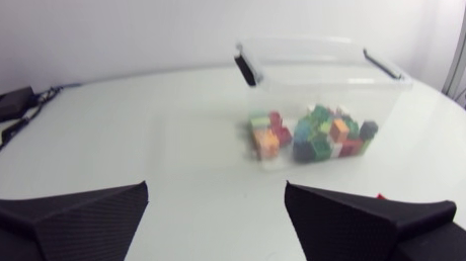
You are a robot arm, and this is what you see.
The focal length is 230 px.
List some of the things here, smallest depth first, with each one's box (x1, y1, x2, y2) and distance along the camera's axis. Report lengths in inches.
clear plastic container: [237, 38, 412, 169]; 11.2 in
small red object: [268, 111, 282, 126]; 12.5 in
colored cube: [330, 119, 350, 143]; 13.3 in
colored cube: [275, 126, 292, 147]; 13.3 in
colored cube: [360, 121, 378, 141]; 13.7 in
colored cube: [250, 116, 270, 129]; 14.0 in
colored cube: [254, 129, 280, 159]; 14.3 in
colored cube: [293, 142, 315, 163]; 14.4 in
colored cube: [312, 139, 332, 161]; 14.4 in
colored cube: [339, 140, 363, 157]; 14.7 in

